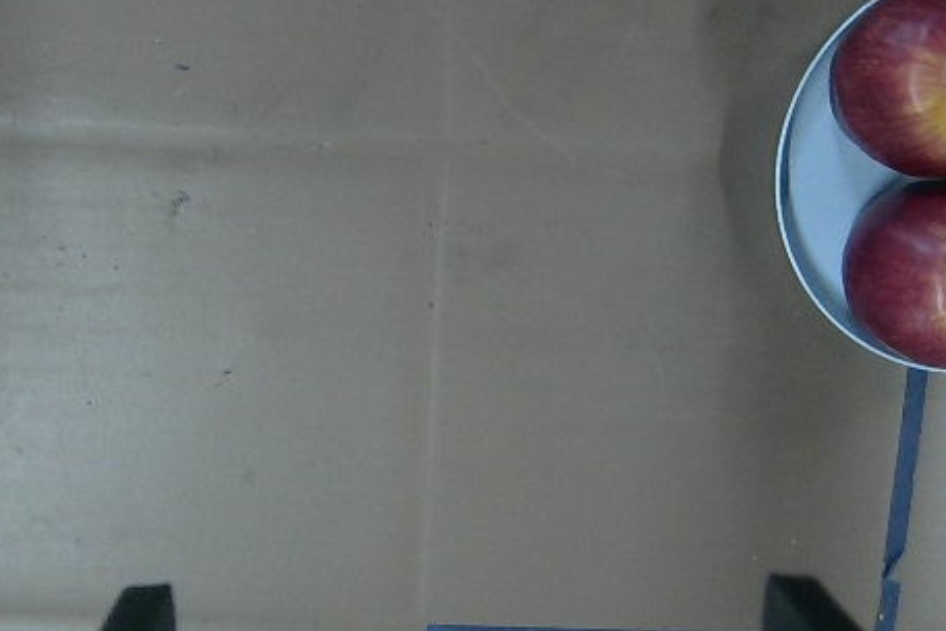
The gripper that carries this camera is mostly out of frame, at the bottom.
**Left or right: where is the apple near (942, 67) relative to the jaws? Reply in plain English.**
Right.

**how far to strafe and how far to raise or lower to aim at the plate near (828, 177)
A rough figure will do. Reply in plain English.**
About 18 centimetres to the right and 7 centimetres up.

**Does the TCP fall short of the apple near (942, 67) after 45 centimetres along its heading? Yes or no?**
no

